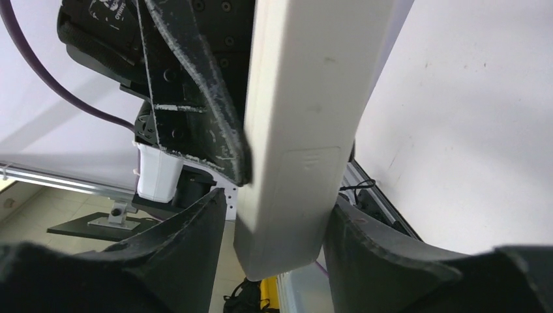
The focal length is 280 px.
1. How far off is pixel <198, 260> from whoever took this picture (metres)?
Roughly 0.096 m.
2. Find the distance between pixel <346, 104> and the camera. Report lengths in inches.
Roughly 3.9 in.
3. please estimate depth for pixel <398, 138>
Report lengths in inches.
Roughly 22.6 in.
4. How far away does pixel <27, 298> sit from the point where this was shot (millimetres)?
Roughly 34 mm.
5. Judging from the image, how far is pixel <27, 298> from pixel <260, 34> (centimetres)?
Roughly 8.1 cm.
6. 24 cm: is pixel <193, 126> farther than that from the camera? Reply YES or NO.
NO.
